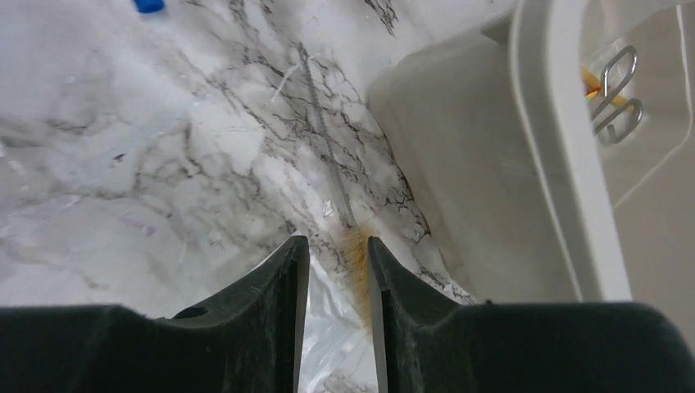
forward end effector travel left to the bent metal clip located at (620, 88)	0.186 m
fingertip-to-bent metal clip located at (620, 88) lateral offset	right: 0.239 m
